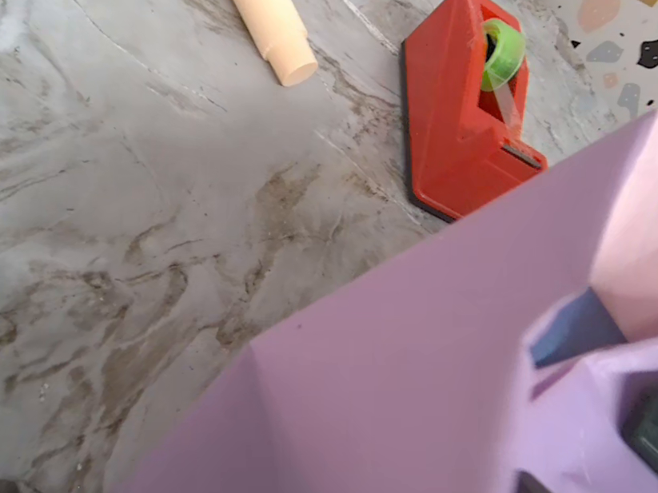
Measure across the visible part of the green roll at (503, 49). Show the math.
Actual size ≈ 3.8 cm
Opposite edges: (503, 84), (504, 22)
Size in the image = √((504 − 503)² + (84 − 22)²) = 62 px
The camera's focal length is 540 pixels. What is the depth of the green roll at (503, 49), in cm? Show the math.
Depth = focal length × actual size ÷ size in the image = 540 × 3.8 ÷ 62 = 33.1 cm
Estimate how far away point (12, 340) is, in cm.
19.6
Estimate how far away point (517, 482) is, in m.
0.087
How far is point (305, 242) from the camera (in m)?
0.289
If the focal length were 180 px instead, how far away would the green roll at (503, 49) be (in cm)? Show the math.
Depth = focal length × actual size ÷ size in the image = 180 × 3.8 ÷ 62 = 11.0 cm
